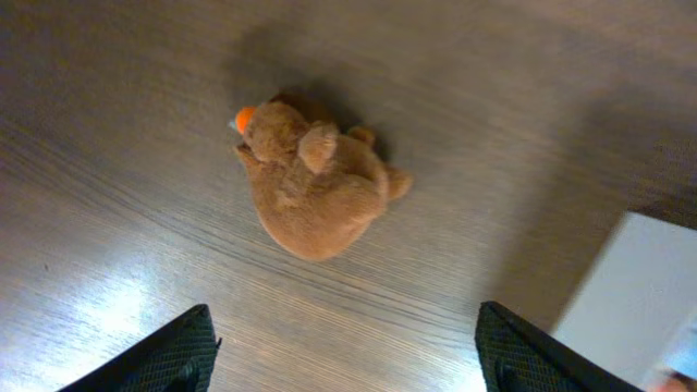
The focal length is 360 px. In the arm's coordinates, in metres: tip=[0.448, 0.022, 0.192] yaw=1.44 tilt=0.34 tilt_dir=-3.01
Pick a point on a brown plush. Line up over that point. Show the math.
Brown plush: at (325, 185)
Going straight down, the gripper lands at: (366, 223)
Gap right in the picture ~ -0.025 m
Gap up in the picture ~ 0.024 m
Picture right, in the arm's axes = (cos(yaw), sin(yaw)) = (cos(1.44), sin(1.44)) = (0.130, 0.991)
Picture up, in the arm's axes = (-sin(yaw), cos(yaw)) = (-0.991, 0.130)
Move = gap right * picture right + gap up * picture up = -0.025 * (0.130, 0.991) + 0.024 * (-0.991, 0.130) = (-0.027, -0.022) m
Target = tip + move = (0.448, 0.022) + (-0.027, -0.022) = (0.421, 0.000) m
Distance to move = sqrt((-0.027)**2 + (-0.022)**2) = 0.035 m
Lined up already (within 0.02 m)? 0.035 >= 0.02, so no
